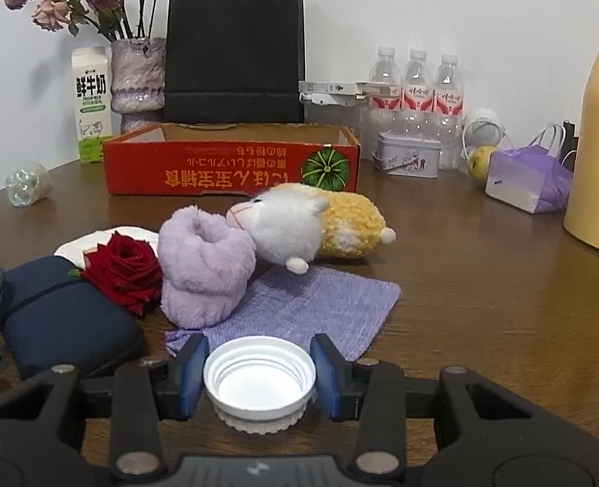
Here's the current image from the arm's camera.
Pick the farther one: pixel [247, 206] or pixel [174, 202]. Return JSON.

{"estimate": "pixel [174, 202]"}

Is pixel [343, 0] nearer to the camera than pixel [197, 201], or the other way round? Return JSON.

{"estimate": "pixel [197, 201]"}

need distance pixel [247, 206] to pixel [28, 98]
In cm, please. A rough figure will do. Return JSON.

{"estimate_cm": 95}

Need to know if pixel [171, 203] is further from the camera than pixel [541, 43]. Return JSON.

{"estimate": false}

please estimate depth for pixel [28, 98]
In cm, please. A rough figure will do. Return JSON.

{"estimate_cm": 84}

Measure the straight-line distance from pixel [541, 43] to pixel [171, 203]. In cm, please. A rough figure will do. Return JSON.

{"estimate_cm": 78}

